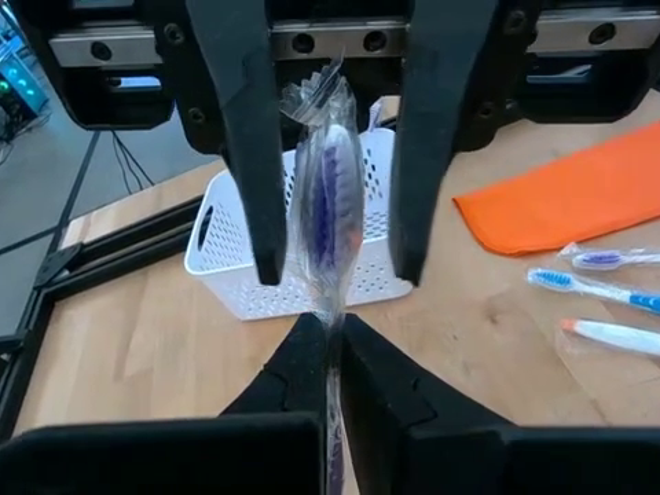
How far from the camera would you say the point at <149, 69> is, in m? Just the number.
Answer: 0.138
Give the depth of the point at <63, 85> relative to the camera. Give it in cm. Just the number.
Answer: 13.2
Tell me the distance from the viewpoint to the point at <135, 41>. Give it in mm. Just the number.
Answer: 125
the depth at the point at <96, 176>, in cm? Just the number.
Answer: 272.3
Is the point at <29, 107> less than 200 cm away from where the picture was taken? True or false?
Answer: false
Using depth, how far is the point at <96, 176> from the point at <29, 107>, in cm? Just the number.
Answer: 192.5
